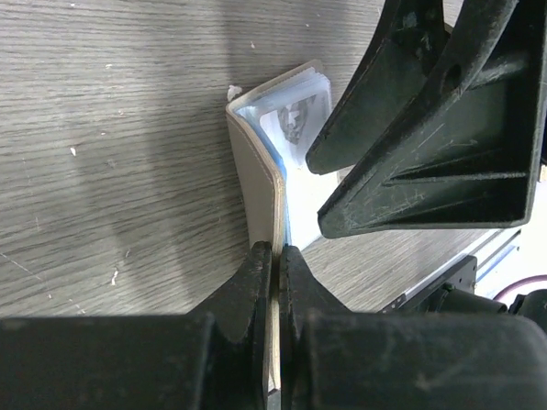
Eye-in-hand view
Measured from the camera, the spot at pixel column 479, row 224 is 6.0 in away.
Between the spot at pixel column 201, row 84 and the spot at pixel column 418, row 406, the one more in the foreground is the spot at pixel column 418, row 406.
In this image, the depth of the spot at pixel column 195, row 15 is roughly 7.1 in.
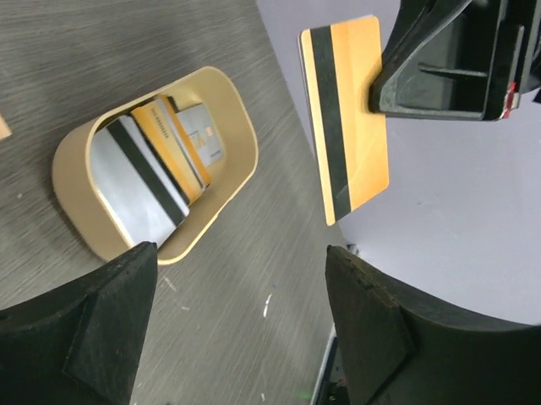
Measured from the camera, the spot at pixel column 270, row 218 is 17.2 in away.
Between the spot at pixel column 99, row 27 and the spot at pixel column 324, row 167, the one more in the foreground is the spot at pixel column 324, row 167.
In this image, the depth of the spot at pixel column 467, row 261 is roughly 25.5 in.
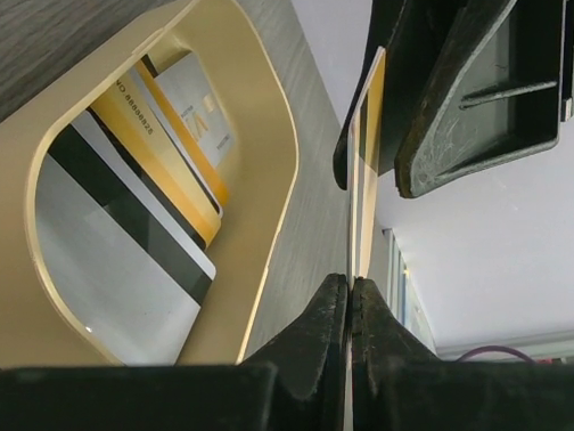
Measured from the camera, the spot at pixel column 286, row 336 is 3.6 in away.
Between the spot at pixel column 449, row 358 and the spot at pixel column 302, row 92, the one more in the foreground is the spot at pixel column 302, row 92.
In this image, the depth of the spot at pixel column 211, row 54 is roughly 10.5 in.
